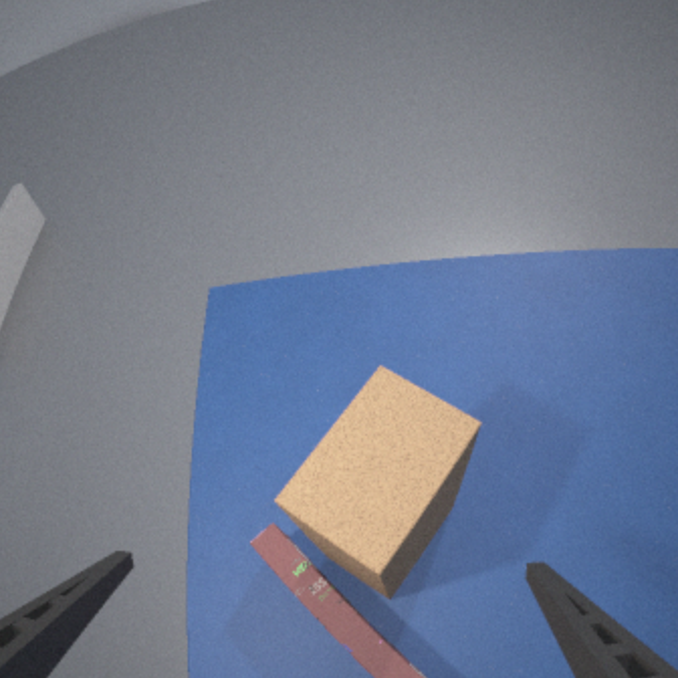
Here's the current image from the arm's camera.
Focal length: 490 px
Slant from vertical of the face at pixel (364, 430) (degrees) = 90
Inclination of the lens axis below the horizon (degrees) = 55
